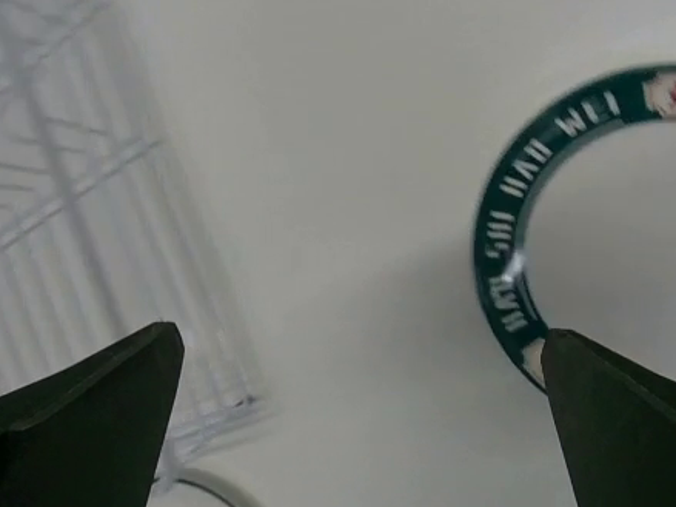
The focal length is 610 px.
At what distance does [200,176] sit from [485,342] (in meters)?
0.219

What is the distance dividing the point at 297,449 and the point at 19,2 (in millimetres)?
401

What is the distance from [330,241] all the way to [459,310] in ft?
0.297

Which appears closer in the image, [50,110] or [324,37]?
[324,37]

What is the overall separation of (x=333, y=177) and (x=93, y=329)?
0.243 meters

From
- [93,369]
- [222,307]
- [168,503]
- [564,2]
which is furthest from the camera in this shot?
[168,503]

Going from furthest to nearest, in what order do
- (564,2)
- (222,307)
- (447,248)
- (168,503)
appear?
(168,503) > (222,307) > (447,248) > (564,2)

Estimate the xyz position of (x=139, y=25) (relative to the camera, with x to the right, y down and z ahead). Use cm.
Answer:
(-13.8, -15.9, 42.7)

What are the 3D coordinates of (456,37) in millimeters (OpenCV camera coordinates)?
(65, -117, 327)

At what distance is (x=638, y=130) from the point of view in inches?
11.39

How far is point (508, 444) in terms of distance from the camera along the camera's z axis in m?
0.337

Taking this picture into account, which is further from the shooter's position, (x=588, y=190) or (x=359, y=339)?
(x=359, y=339)

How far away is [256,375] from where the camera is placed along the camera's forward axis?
413mm

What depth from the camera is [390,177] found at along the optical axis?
0.353m

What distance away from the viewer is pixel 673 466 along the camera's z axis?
0.084 m

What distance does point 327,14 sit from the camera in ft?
1.184

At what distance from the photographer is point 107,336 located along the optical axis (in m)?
0.476

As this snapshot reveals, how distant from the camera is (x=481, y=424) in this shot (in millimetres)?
343

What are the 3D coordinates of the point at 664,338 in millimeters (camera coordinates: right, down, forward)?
(163, 42, 293)

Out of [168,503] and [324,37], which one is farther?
[168,503]

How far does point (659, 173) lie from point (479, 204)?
0.091 metres

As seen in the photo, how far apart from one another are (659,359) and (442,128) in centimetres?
16.6

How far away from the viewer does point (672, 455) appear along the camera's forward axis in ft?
0.278
